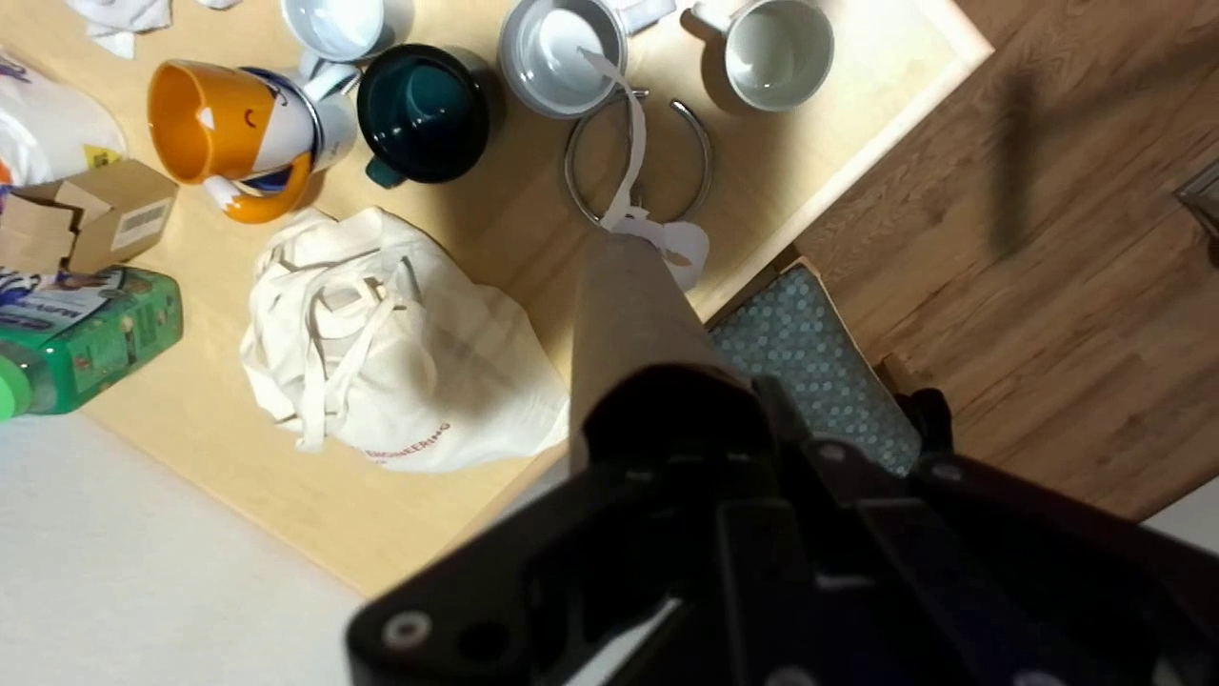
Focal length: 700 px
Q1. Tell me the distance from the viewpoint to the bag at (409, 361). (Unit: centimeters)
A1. 59.9 cm

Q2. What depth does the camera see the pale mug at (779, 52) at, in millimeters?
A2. 538 mm

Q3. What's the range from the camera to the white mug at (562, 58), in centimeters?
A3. 55.2 cm

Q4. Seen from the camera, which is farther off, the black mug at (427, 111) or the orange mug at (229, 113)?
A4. The black mug

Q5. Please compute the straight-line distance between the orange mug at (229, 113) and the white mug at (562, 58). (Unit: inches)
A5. 9.6 in

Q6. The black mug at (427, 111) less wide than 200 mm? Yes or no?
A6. Yes

